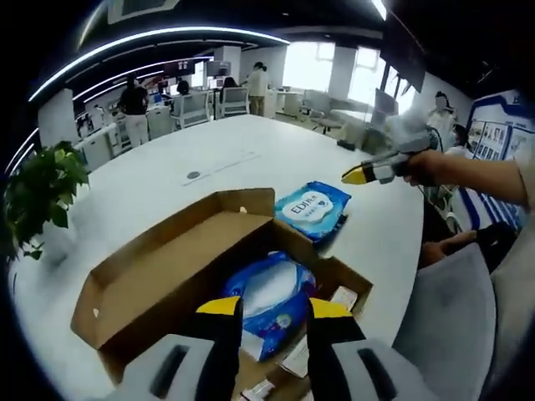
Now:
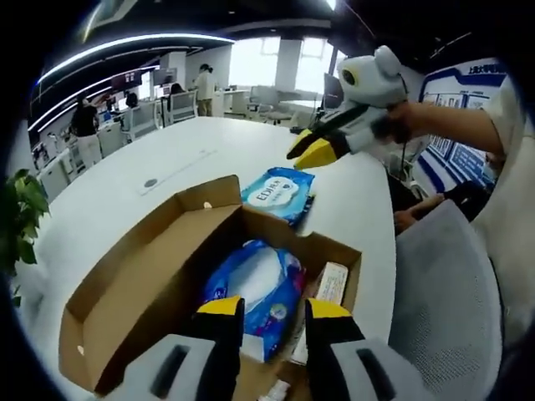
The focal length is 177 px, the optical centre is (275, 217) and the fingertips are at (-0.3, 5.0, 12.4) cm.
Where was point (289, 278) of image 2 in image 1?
[301, 293]
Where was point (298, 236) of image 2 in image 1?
[320, 256]
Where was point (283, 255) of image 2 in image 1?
[302, 271]
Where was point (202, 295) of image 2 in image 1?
[221, 292]
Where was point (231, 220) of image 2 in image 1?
[261, 230]
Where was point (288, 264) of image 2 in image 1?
[304, 280]
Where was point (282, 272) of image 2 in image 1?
[296, 286]
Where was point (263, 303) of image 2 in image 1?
[272, 310]
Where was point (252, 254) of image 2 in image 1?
[272, 265]
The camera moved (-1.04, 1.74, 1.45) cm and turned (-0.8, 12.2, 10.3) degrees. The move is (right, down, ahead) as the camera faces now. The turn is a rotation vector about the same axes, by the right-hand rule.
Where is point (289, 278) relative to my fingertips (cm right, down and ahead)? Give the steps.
Same point in image 1: (301, 293)
Lens distortion: too large to triangulate
Depth ≈ 17.6 cm
Right of the camera ≈ 1.4 cm
Down from the camera ≈ 6.4 cm
Offset = (right, down, depth) − fingertips = (1.4, 6.4, 17.6) − (-0.3, 5.0, 12.4) = (1.7, 1.4, 5.2) cm
Is that point where the fingertips would close? no
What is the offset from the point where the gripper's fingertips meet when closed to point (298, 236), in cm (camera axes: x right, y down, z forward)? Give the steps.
Same point in image 1: (320, 256)
Lens distortion: too large to triangulate
Depth ≈ 19.8 cm
Right of the camera = (x − centre x) × depth ÷ focal length = (298 − 275) × 19.8 ÷ 177 = 2.6 cm
Down from the camera = (y − centre y) × depth ÷ focal length = (236 − 217) × 19.8 ÷ 177 = 2.1 cm
Offset = (right, down, depth) − fingertips = (2.6, 2.1, 19.8) − (-0.3, 5.0, 12.4) = (2.9, -2.9, 7.4) cm
Is that point where the fingertips would close? no
